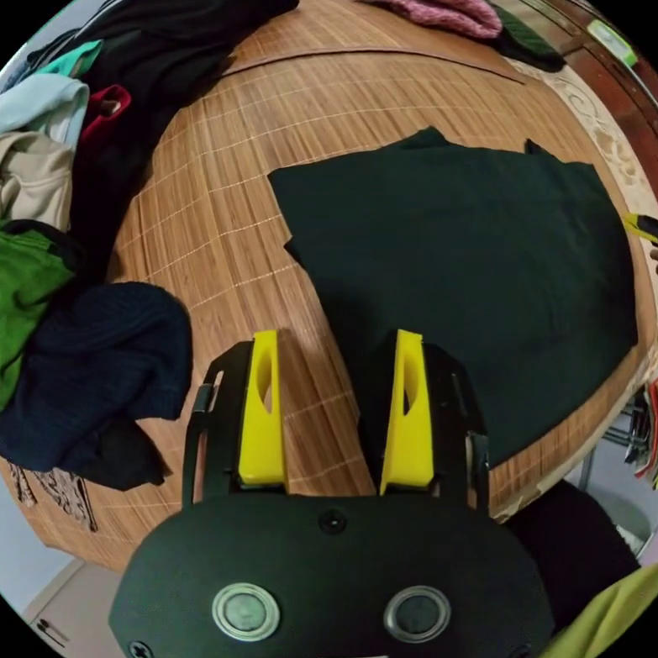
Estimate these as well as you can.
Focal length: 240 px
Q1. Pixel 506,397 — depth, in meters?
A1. 0.207 m

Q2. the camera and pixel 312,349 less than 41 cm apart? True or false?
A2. True

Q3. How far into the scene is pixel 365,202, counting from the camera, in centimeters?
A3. 21.2 cm

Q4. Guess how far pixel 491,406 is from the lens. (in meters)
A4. 0.207 m

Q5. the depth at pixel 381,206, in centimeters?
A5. 21.2 cm

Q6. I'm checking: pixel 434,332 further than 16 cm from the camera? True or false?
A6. True

